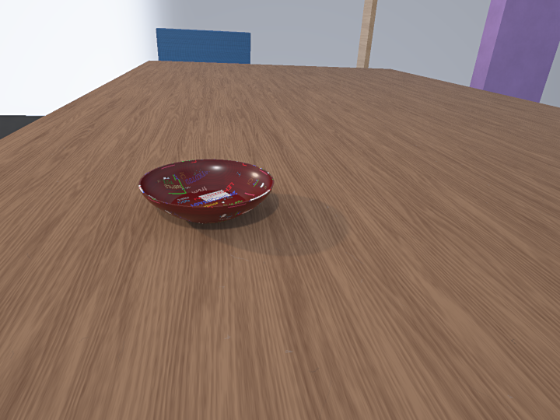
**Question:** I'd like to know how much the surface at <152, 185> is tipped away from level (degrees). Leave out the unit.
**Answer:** 50

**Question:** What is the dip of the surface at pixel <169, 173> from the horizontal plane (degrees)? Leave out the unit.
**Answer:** 55

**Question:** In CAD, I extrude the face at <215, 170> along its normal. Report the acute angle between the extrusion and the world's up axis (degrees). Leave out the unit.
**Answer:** 50

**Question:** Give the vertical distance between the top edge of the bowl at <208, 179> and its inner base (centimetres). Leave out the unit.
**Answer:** 2.1

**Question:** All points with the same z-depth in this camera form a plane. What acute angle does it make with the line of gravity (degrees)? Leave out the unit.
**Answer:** 25

